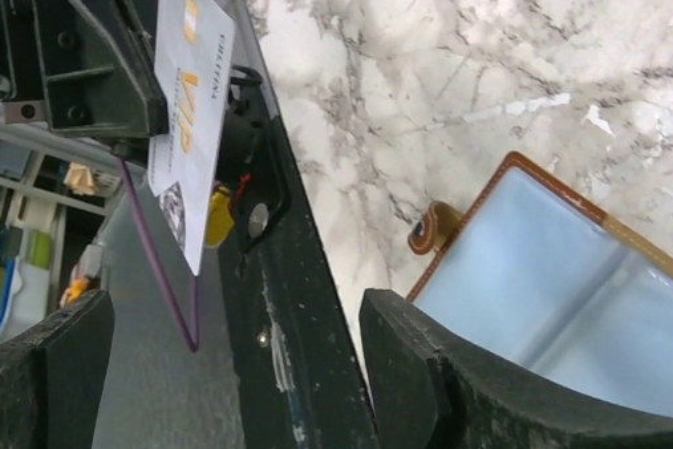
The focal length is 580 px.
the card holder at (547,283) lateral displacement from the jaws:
right by 12 cm
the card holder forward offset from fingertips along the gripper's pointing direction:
5 cm
